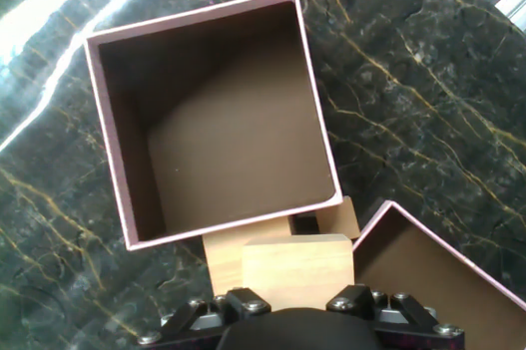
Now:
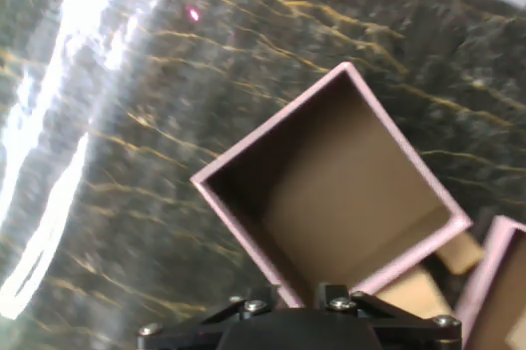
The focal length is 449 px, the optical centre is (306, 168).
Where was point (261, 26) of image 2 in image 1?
out of view
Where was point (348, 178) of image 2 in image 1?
[255, 110]
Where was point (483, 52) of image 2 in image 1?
[432, 28]
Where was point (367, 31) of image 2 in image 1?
out of view
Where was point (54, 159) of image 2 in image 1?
out of view
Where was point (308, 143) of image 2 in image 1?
[227, 58]
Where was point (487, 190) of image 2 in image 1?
[392, 171]
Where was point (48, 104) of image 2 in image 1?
out of view
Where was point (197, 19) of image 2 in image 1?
out of view
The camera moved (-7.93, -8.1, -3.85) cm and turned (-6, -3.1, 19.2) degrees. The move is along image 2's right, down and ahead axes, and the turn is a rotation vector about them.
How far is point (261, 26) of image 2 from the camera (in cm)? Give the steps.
Match in image 1: out of view, so can't triangulate
Depth by eye ≈ 39.0 cm
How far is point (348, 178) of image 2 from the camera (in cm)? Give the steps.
Match in image 1: (255, 110)
Lens distortion: small
Corrected for the turn = (255, 110) rotated by (6, 3.1, -19.2) degrees = (254, 79)
Parallax in y = 79 − 178 = -99 px
Pixels from centre = 79 − 168 = -89 px
Depth = (focal length × move down − pixels from centre × move ahead) / parallax = (449 × (-8.1) − (-89) × (-3.85)) / (-99) = (-3636.9 − 342.65) / (-99) = -3979.55 / (-99) = 40.2 cm
